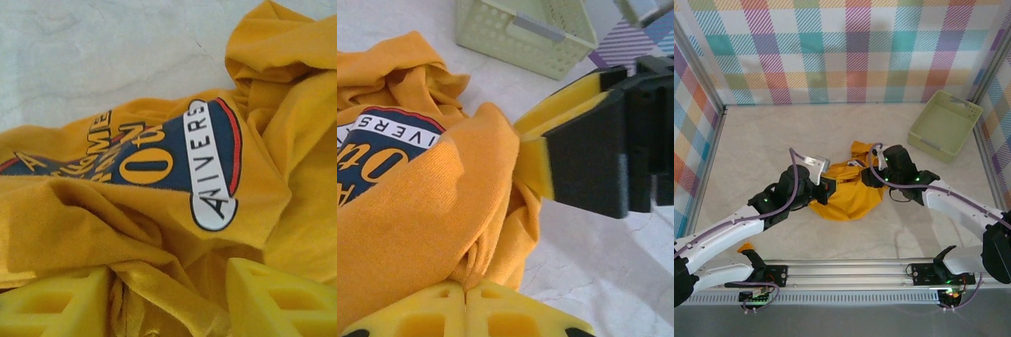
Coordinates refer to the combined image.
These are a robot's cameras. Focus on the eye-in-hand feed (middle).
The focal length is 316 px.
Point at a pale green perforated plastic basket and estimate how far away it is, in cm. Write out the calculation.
Position in the image: (512, 39)
Opposite edges: (454, 31), (593, 31)
Apparent size = 593 − 454 = 139 px
Real size ≈ 21.7 cm
Distance = focal length × real size / apparent size = 316 × 21.7 / 139 = 49.3 cm
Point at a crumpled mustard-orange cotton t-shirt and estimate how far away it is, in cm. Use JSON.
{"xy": [373, 239], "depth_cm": 8.4}
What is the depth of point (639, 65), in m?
0.165
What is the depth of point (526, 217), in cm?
15.4
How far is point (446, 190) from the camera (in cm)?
9.0
